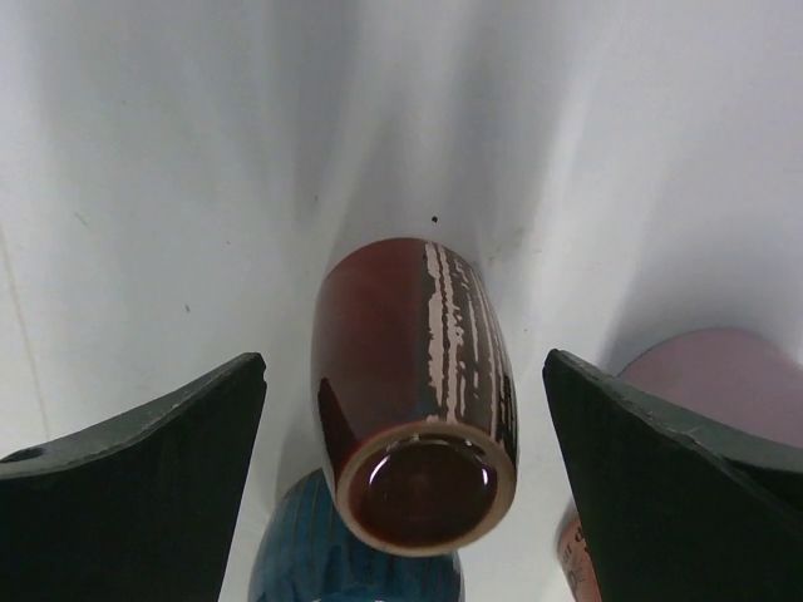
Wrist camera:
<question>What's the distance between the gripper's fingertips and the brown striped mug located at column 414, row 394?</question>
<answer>4.0 cm</answer>
